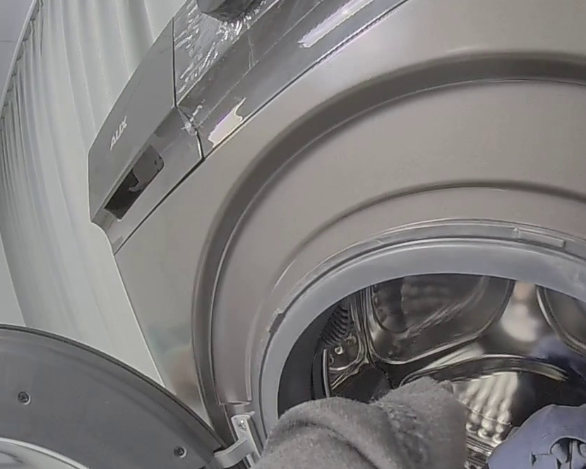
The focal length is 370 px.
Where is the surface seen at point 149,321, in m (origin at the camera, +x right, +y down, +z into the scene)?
(-0.145, 0.084, 0.359)

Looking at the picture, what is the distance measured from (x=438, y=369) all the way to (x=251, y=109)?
447 mm

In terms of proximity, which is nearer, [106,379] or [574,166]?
[574,166]

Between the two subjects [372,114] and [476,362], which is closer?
[372,114]

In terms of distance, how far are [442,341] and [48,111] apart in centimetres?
243.5

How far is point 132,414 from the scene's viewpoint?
0.862 feet

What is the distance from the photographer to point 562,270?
11.8 centimetres

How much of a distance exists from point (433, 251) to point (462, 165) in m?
0.040

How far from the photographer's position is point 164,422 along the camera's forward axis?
0.885 feet

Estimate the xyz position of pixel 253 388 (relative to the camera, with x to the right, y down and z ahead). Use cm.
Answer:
(-3.4, 11.9, 27.6)

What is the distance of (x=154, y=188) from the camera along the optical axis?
0.293 meters

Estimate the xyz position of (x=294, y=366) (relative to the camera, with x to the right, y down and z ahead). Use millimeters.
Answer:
(-1, 93, 251)

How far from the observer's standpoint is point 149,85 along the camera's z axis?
10.87 inches

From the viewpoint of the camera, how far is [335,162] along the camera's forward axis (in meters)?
0.189

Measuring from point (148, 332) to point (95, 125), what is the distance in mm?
1461

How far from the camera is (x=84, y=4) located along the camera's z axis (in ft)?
5.146

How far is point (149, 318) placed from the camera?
357mm

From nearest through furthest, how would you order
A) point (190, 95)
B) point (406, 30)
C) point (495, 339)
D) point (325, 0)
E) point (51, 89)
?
point (406, 30)
point (325, 0)
point (190, 95)
point (495, 339)
point (51, 89)

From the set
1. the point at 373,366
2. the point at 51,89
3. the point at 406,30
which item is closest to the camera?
the point at 406,30

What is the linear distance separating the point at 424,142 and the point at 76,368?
28.9 cm

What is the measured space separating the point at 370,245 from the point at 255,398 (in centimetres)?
17.0

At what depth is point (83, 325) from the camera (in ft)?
6.635

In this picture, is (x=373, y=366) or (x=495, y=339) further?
(x=373, y=366)
